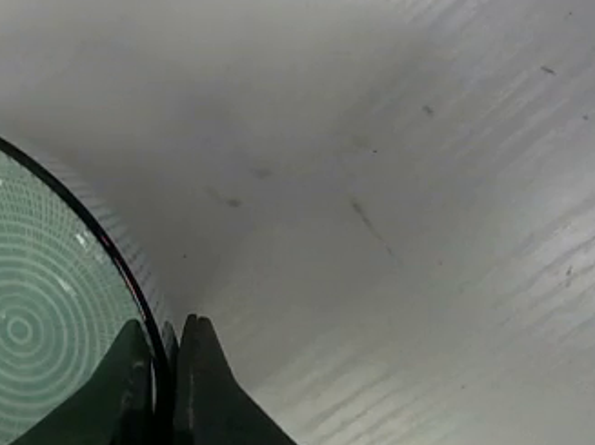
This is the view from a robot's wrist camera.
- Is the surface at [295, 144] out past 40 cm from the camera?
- no
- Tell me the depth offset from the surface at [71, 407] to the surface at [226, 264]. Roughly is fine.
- 8 cm
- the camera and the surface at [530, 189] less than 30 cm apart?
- yes
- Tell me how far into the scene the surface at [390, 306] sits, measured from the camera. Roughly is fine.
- 17 cm
